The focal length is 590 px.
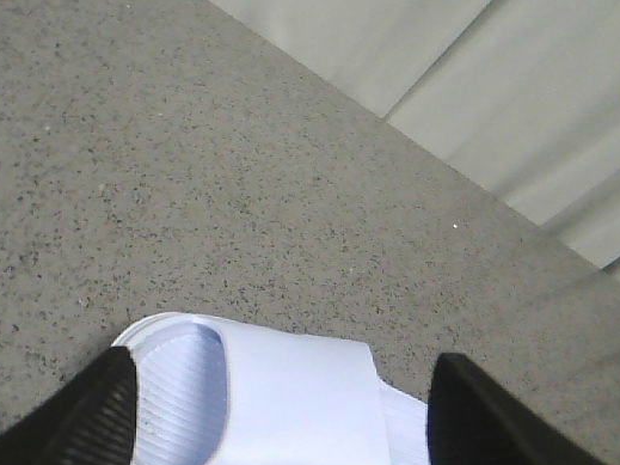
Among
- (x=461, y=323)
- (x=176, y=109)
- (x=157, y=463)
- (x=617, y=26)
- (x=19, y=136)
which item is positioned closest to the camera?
(x=157, y=463)

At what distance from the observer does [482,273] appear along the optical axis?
21.90 inches

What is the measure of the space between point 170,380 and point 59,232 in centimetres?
9.4

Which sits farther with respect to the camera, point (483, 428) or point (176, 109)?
point (176, 109)

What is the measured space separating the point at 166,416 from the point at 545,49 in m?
0.490

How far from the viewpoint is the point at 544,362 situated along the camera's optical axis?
0.535 metres

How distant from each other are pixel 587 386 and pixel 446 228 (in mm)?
194

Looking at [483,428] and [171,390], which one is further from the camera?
[171,390]

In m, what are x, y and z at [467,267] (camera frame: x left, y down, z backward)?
(-0.144, 0.032, -0.546)

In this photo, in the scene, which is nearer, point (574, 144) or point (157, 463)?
point (157, 463)

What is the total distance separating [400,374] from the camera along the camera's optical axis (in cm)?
39.2

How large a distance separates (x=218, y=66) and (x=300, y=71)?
110 mm

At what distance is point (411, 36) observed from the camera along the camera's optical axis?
554 millimetres

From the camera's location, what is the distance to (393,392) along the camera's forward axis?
314mm

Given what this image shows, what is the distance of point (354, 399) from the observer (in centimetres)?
26.8

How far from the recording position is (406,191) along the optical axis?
21.73 inches

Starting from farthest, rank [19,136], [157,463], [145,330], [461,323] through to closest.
[461,323]
[19,136]
[145,330]
[157,463]

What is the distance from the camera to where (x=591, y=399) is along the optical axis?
555 millimetres

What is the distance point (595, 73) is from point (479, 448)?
1.975 feet

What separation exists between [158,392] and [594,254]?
67.6 centimetres

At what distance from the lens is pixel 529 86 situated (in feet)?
1.956

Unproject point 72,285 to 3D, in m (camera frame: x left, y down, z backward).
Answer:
(0.111, 0.024, -0.272)

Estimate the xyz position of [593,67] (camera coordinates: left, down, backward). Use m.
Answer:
(-0.281, -0.164, -0.599)
